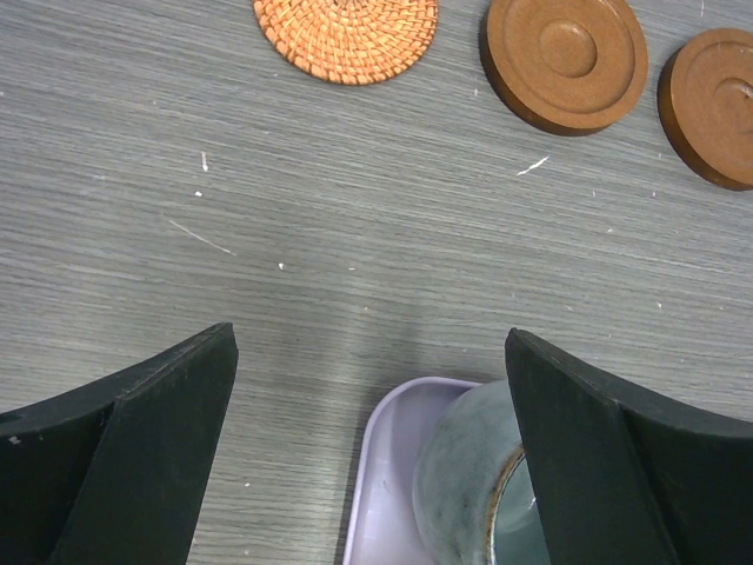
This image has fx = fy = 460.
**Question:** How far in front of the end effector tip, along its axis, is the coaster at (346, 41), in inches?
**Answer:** 7.4 in

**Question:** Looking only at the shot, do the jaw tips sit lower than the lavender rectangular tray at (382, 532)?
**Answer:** no

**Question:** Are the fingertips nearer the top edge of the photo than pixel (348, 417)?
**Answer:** yes

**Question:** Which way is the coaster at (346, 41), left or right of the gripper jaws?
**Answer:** left

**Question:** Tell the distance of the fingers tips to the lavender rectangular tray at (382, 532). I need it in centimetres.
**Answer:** 12.8 cm

